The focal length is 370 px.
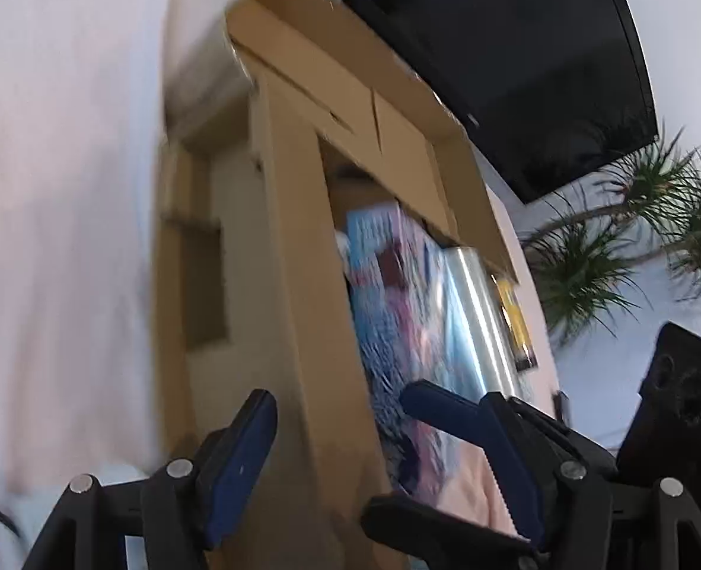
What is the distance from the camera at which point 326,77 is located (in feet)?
1.315

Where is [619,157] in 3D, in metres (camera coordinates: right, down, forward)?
(1.052, -0.516, 1.084)

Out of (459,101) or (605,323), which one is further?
(605,323)

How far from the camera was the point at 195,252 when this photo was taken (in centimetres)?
17.9

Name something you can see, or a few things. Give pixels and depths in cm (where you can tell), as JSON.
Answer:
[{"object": "open cardboard box", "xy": [314, 361]}, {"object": "pale pink cloth", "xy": [18, 243]}, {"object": "colourful printed package", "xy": [404, 303]}, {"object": "dark wall screen", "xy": [522, 36], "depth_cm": 74.4}]

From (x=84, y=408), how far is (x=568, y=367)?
2.057 meters

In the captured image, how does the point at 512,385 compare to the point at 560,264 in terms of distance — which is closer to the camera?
the point at 512,385

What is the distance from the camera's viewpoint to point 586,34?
0.691 m

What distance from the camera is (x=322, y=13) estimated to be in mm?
375

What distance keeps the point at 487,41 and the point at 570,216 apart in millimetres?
952

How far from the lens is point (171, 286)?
0.166 meters

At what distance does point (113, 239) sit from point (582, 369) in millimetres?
2062

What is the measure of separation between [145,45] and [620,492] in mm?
356

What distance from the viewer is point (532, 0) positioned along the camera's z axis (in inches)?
25.31

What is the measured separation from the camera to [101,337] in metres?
0.132

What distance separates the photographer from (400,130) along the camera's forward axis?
0.518m

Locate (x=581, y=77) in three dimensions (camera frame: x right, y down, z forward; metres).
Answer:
(0.705, -0.656, 0.828)

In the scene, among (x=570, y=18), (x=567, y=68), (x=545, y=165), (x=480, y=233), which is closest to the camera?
(x=480, y=233)
